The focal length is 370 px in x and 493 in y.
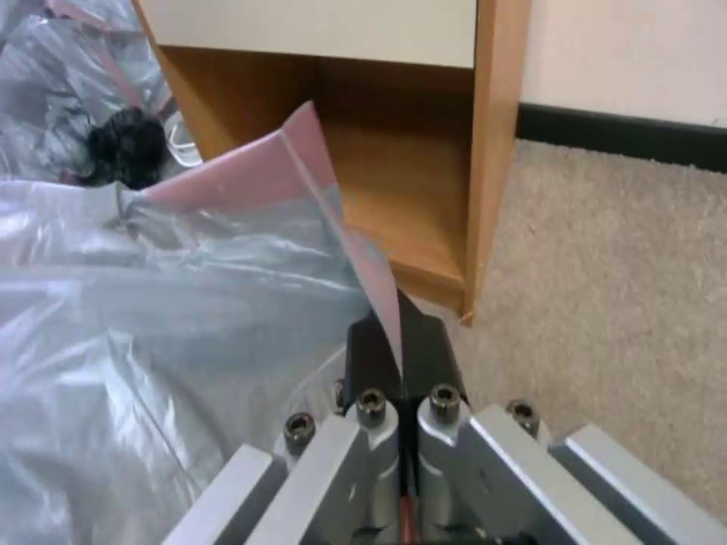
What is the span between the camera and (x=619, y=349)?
0.460 metres

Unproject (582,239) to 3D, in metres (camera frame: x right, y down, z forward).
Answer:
(0.328, -0.038, 0.549)

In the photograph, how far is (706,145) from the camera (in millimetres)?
569

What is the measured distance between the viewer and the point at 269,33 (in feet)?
1.198

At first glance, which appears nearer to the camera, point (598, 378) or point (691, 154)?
point (598, 378)

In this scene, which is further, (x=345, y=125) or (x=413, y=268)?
(x=345, y=125)

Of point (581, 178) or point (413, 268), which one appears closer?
point (413, 268)

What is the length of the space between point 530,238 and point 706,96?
29.6 cm

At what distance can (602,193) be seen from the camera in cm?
58.7

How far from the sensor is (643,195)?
57.3 centimetres

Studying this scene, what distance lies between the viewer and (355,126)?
652 mm

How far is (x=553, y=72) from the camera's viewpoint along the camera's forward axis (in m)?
0.598

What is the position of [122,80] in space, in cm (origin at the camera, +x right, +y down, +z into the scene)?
(-55.3, -32.8, 81.8)

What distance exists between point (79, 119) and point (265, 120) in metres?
0.435

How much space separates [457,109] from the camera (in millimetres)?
633

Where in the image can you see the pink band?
(250,171)

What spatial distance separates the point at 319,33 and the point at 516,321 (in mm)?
370

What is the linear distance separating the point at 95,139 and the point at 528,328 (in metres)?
0.868
